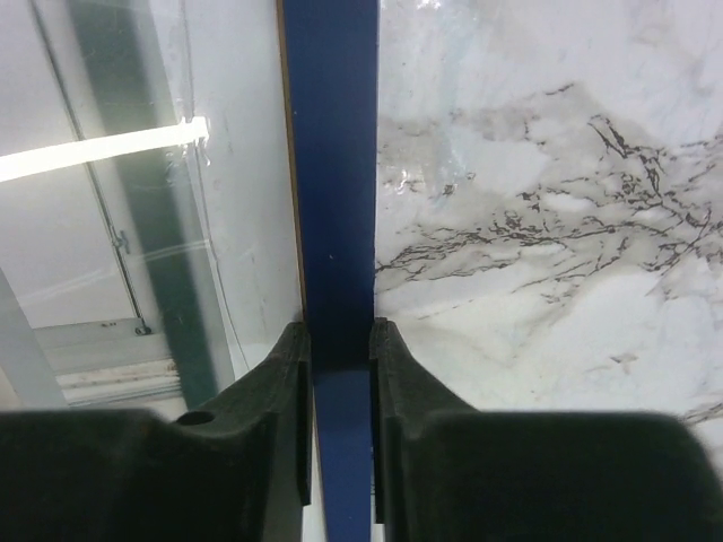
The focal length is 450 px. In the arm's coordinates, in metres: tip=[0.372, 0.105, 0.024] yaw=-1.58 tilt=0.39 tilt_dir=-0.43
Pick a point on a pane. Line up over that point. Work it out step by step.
Pane: pixel (148, 226)
Spot straight below the gripper: (346, 332)
Offset right in the image ≈ -0.055 m
Offset up in the image ≈ 0.040 m
Image right, in the arm's axes = (cos(yaw), sin(yaw)) = (cos(-1.58), sin(-1.58)) = (-0.009, -1.000)
Image up, in the arm's axes = (-sin(yaw), cos(yaw)) = (1.000, -0.009)
Move = offset right × image right + offset up × image up = -0.055 × (-0.009, -1.000) + 0.040 × (1.000, -0.009) = (0.040, 0.055) m
Target = tip + move = (0.372, 0.105) + (0.040, 0.055) = (0.412, 0.160) m
Distance to move = √(0.040² + 0.055²) = 0.068 m
Lined up before the move (within 0.02 m)? 0.068 ≥ 0.02, so no
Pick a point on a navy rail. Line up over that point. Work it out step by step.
Navy rail: pixel (330, 169)
Spot straight below the gripper: (346, 332)
Offset right in the image ≈ -0.003 m
Offset up in the image ≈ 0.056 m
Image right, in the arm's axes = (cos(yaw), sin(yaw)) = (cos(-1.58), sin(-1.58)) = (-0.009, -1.000)
Image up, in the arm's axes = (-sin(yaw), cos(yaw)) = (1.000, -0.009)
Move = offset right × image right + offset up × image up = -0.003 × (-0.009, -1.000) + 0.056 × (1.000, -0.009) = (0.056, 0.002) m
Target = tip + move = (0.372, 0.105) + (0.056, 0.002) = (0.428, 0.107) m
Distance to move = √(0.056² + 0.002²) = 0.056 m
Lined up before the move (within 0.02 m)? 0.056 ≥ 0.02, so no
